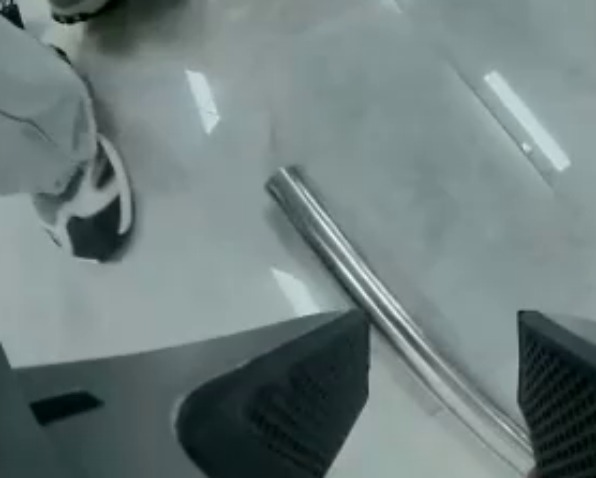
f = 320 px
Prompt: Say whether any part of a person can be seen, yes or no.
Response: Yes, a leg and shoe

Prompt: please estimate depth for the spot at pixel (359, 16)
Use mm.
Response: 266

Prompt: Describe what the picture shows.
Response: A shiny metal tube extends between the dark textured fingers of a gripper above a glossy pale floor, with a person's shoe and trouser leg at the left.

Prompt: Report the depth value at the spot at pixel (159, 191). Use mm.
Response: 319

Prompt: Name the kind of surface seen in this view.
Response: A smooth, glossy pale grey floor

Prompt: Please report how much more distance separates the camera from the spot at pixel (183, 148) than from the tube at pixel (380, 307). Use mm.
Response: 73

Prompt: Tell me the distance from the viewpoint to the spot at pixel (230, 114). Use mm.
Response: 300

